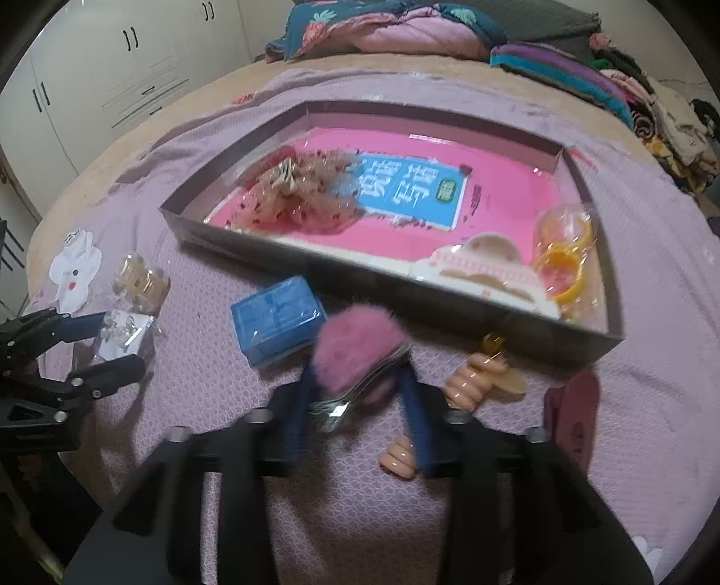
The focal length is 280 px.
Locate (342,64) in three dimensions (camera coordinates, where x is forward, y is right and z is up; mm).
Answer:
(677, -50, 765)

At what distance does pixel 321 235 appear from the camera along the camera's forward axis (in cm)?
18.0

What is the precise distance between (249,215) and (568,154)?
0.29 meters

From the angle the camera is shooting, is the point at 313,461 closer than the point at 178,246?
Yes

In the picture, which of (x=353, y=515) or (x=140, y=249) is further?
(x=140, y=249)

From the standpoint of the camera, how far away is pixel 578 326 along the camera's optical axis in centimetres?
8.9

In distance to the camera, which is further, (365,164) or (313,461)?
(365,164)

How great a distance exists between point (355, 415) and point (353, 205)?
134 mm

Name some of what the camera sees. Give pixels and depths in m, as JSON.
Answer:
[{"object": "fluffy pink pompom", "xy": [358, 349], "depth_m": 0.103}, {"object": "blue case", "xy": [279, 320], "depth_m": 0.121}, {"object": "grey box", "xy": [315, 270], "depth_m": 0.132}]

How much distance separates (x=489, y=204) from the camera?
187 mm

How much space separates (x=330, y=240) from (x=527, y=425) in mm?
157

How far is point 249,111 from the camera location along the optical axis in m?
0.33

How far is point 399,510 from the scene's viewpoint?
91mm

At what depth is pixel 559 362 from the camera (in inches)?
4.34

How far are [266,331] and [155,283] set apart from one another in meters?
0.11

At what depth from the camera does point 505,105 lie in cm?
33.8

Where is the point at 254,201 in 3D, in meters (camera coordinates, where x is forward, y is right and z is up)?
(0.177, -0.072, 0.066)

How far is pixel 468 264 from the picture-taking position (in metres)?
0.12
